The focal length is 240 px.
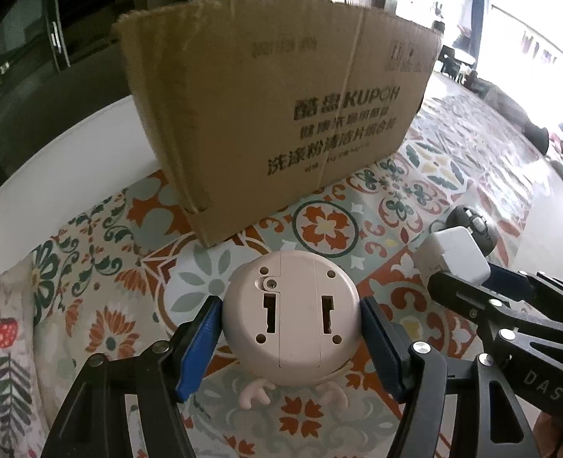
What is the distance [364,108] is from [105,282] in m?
0.232

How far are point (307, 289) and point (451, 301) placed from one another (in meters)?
0.081

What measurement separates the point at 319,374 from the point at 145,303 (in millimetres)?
124

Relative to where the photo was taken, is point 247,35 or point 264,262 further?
point 264,262

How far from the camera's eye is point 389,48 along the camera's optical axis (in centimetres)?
10.9

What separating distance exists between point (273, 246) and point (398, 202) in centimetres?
12.1

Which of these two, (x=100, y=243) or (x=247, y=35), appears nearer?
(x=247, y=35)

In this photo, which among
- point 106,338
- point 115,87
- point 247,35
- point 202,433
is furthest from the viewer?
point 115,87

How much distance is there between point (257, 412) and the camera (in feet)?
0.358

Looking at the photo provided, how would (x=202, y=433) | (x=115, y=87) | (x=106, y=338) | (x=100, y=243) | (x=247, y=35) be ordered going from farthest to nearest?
1. (x=115, y=87)
2. (x=100, y=243)
3. (x=106, y=338)
4. (x=202, y=433)
5. (x=247, y=35)

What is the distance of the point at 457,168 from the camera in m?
0.243

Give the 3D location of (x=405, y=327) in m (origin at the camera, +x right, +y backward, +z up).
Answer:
(0.084, -0.139, -0.066)

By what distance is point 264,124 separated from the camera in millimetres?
115

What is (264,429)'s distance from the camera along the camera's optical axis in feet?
0.337

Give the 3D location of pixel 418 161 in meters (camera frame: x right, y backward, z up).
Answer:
(0.159, -0.241, 0.081)

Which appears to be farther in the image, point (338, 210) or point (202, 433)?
point (338, 210)

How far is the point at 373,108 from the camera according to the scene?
153 millimetres

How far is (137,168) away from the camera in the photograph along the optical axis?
0.720 ft

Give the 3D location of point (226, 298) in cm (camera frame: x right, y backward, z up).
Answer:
(-2.6, -10.8, -3.3)

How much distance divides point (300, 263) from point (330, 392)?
8.2cm

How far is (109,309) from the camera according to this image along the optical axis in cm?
13.7

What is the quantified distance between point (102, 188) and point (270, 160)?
0.196 meters

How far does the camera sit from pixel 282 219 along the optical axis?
0.185m
